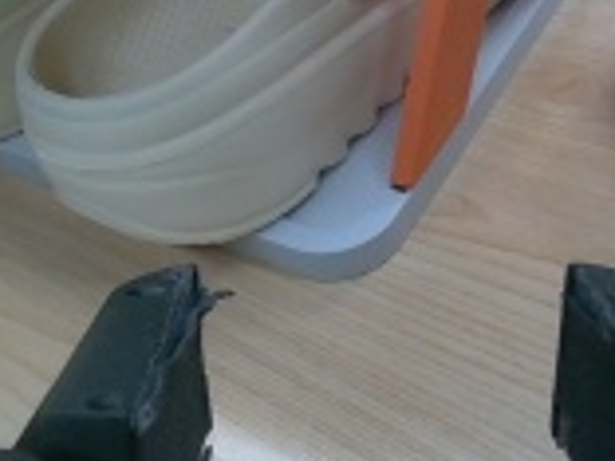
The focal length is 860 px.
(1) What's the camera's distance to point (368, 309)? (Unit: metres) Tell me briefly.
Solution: Point (368, 309) lies at roughly 0.239 metres from the camera.
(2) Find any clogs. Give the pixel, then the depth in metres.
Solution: (191, 33), 0.271 metres
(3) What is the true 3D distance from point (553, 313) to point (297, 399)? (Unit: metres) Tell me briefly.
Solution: Measured in 3D, the distance from point (553, 313) to point (297, 399) is 0.072 metres.
